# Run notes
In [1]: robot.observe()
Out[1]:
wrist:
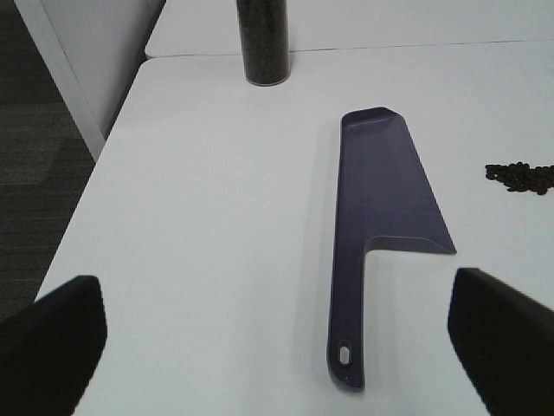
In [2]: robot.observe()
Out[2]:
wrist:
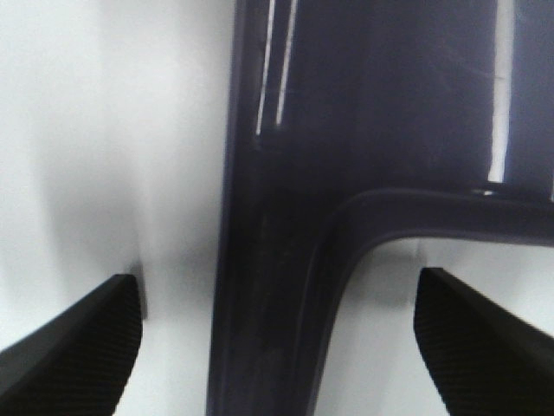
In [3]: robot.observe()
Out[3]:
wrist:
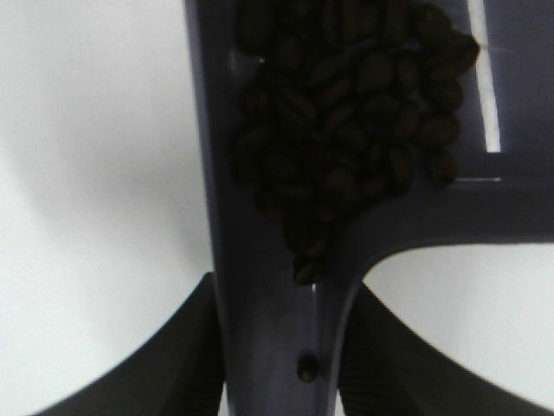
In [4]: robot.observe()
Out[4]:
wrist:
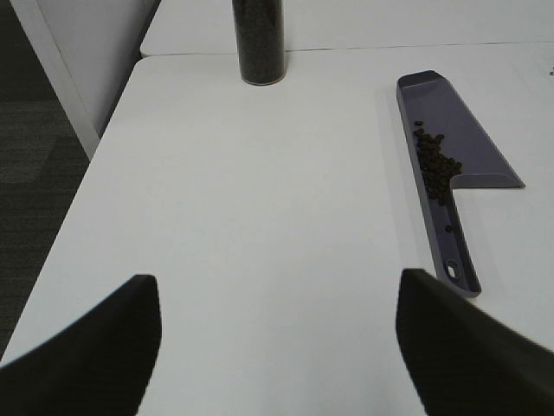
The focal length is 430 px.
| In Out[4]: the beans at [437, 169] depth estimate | 48.2 cm. |
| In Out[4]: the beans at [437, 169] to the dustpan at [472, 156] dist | 5.1 cm. |
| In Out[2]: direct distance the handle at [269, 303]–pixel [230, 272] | 1.5 cm. |
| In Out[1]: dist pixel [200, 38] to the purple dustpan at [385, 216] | 44.6 cm. |
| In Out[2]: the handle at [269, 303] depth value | 12.3 cm. |
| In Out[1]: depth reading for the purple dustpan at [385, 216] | 43.9 cm. |
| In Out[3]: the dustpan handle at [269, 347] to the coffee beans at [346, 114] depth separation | 3.1 cm. |
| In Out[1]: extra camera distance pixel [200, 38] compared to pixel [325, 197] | 23.7 cm. |
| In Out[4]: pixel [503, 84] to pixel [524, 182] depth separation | 11.3 cm. |
